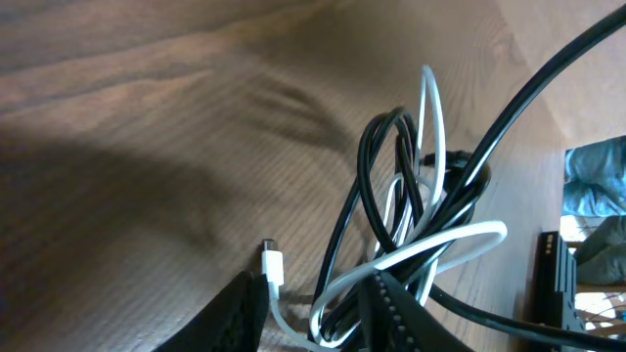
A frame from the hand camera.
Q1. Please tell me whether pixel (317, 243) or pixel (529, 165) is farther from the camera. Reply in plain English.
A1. Pixel (529, 165) lies farther out.

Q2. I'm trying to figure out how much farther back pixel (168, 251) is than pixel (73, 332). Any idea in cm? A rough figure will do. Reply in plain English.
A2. About 3 centimeters.

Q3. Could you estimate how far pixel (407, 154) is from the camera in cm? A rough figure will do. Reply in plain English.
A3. Close to 14 centimeters.

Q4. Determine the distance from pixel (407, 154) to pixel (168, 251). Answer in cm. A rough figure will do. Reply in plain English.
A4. Around 11 centimeters.

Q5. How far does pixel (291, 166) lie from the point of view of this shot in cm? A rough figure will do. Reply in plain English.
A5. The camera is 19 centimeters from pixel (291, 166).

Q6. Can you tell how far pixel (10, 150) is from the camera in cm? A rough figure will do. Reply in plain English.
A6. Roughly 11 centimeters from the viewpoint.

